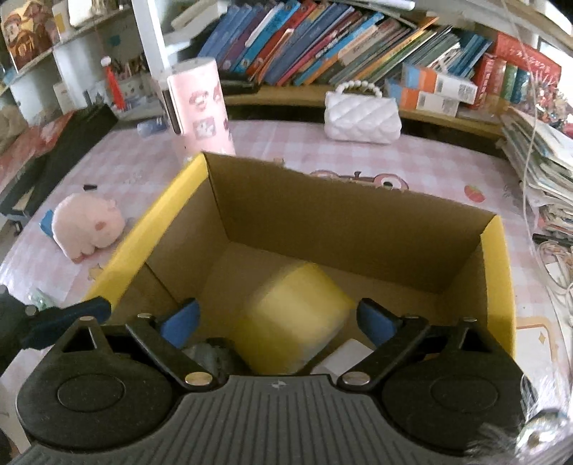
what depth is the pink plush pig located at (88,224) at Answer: roughly 10.6 inches
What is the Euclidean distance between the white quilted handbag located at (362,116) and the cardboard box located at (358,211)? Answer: roughly 10.4 inches
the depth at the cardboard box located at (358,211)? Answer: roughly 7.5 inches
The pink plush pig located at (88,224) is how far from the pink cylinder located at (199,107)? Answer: roughly 7.8 inches
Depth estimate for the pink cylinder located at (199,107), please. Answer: roughly 11.4 inches
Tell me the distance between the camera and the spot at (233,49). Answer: roughly 17.7 inches
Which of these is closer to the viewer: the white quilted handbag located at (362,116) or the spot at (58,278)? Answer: the spot at (58,278)
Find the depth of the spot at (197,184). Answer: roughly 8.3 inches
